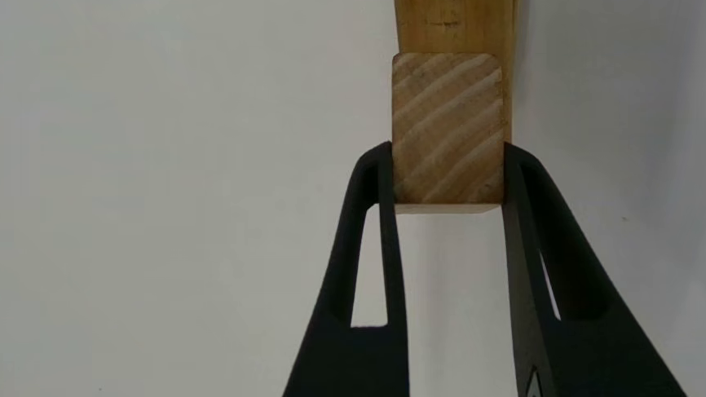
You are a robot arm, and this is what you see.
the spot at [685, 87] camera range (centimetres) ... 16.0
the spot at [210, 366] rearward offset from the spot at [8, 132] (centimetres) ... 5.5
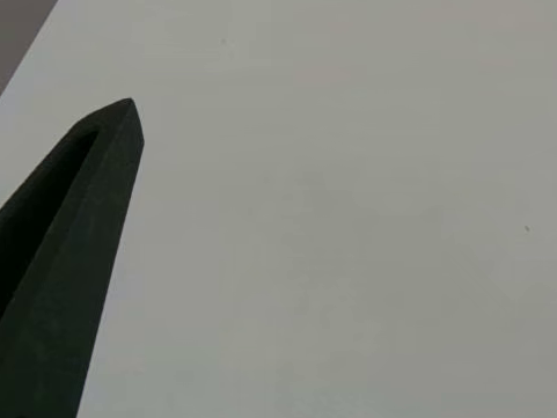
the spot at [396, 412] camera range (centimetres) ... 31.0
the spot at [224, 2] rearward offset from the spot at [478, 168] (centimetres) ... 15.5
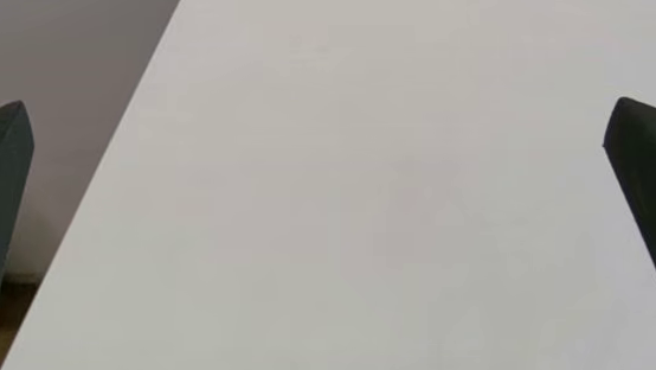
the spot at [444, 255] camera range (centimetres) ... 39.6
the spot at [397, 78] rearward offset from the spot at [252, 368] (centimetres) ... 14.3
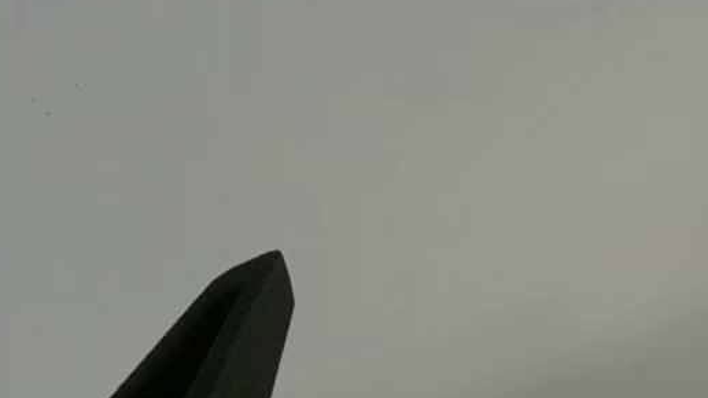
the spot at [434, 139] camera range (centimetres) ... 25.5
